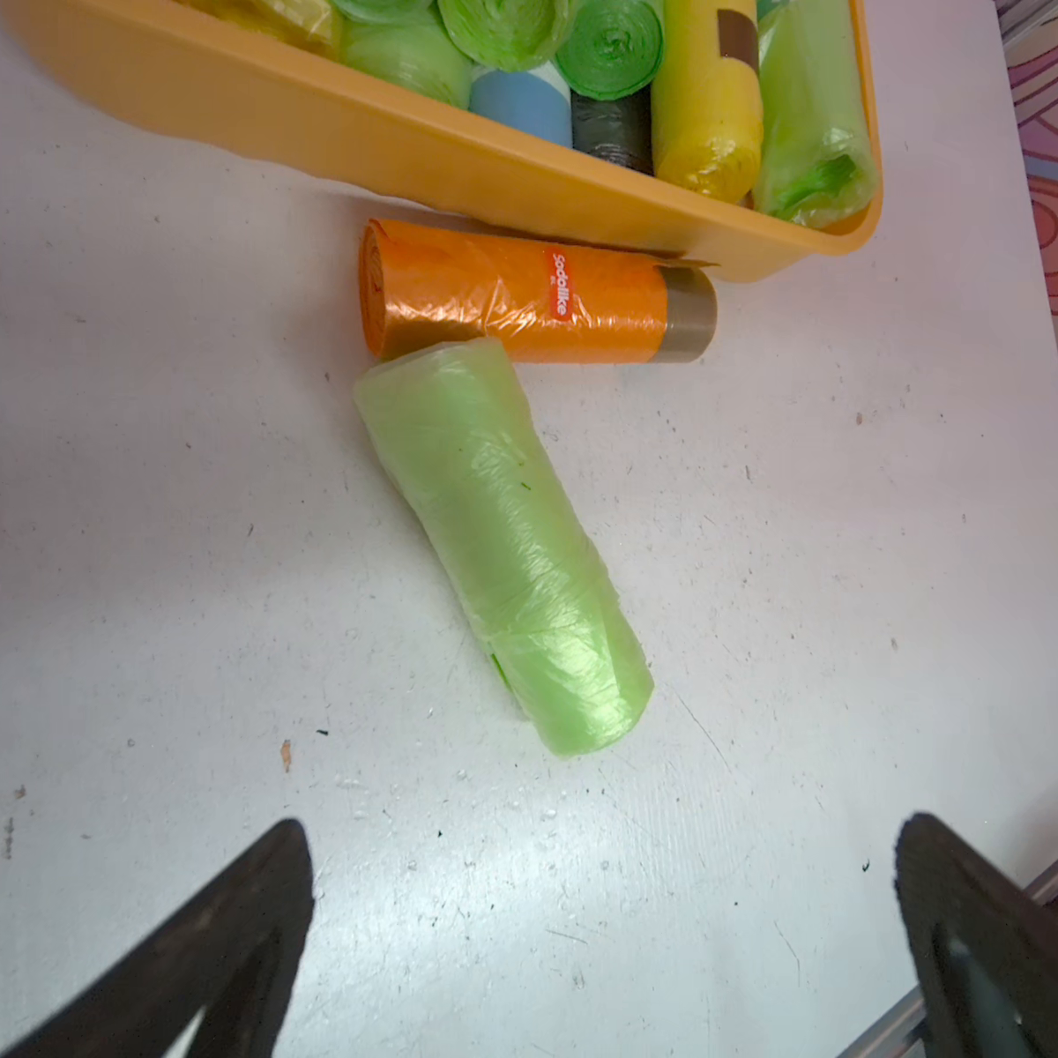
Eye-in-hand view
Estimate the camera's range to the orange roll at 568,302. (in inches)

9.0 inches.

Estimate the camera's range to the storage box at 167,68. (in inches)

6.2 inches.

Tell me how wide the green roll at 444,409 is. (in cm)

4.8 centimetres.

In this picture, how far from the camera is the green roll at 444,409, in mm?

187 millimetres.

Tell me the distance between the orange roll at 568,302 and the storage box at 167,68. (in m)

0.130 metres.

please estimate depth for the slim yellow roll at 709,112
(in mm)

223 millimetres.

